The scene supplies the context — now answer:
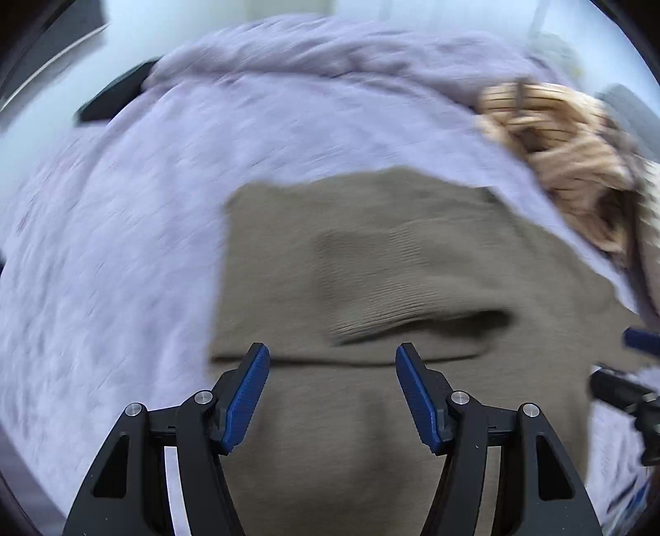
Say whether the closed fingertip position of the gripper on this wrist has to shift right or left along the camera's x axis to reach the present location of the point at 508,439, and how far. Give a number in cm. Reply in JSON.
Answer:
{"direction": "right", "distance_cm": 6.0}

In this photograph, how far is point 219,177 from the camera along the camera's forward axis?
0.23 m

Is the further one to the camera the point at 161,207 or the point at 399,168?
the point at 399,168

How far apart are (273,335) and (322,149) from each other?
0.21m

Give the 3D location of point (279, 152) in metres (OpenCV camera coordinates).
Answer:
(-0.059, -0.141, 0.255)

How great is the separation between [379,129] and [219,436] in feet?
1.17

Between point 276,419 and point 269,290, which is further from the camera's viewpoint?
point 269,290

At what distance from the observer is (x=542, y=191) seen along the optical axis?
0.29 meters

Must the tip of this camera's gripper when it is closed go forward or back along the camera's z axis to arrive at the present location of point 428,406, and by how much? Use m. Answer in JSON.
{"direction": "back", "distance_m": 0.057}

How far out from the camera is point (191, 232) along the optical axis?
0.672 feet

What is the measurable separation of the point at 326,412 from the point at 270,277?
110mm

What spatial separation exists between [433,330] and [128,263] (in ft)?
0.92

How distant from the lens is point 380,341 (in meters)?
0.18

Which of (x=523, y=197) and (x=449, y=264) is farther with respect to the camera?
(x=523, y=197)

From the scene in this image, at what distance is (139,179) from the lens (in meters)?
0.22

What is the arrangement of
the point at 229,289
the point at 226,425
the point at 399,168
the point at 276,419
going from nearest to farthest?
the point at 226,425
the point at 276,419
the point at 229,289
the point at 399,168

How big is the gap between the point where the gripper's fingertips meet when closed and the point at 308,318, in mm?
55

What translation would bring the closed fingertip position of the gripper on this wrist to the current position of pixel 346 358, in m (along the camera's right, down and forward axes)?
(0.010, 0.023, 0.044)

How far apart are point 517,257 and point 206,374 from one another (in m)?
0.34

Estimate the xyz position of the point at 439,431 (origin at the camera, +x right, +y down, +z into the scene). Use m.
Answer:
(0.033, 0.047, 0.063)

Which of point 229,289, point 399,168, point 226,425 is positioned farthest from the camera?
point 399,168

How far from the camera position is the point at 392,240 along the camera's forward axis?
213 millimetres

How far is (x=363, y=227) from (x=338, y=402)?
14.7cm

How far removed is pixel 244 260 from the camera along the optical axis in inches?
7.84

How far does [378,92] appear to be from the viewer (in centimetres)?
35.2

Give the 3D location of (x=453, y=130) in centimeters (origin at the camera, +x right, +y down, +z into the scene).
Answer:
(19.9, -24.5, 33.0)

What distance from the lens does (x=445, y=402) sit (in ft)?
0.24
